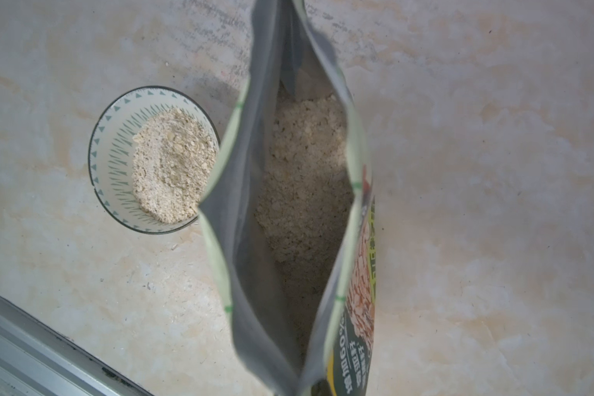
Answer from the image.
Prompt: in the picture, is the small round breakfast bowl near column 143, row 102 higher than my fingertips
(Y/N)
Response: Y

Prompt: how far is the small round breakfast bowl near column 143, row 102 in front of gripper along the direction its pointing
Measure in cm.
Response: 18.7 cm

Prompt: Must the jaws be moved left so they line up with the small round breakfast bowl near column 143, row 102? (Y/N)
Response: Y

